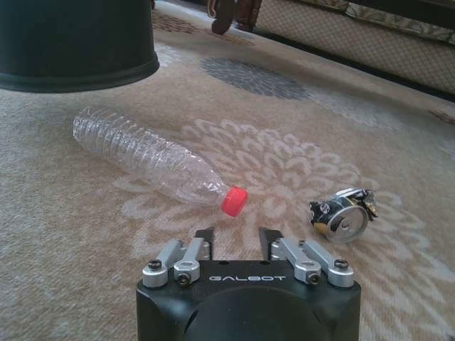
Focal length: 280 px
Question: Estimate how far from the lens the bottle at (160, 161) is. A rough figure will do. Spell it out.
Answer: thirty centimetres

Question: Can the hand, opened 3 centimetres, get around the trash at (340, 217)?
Answer: no

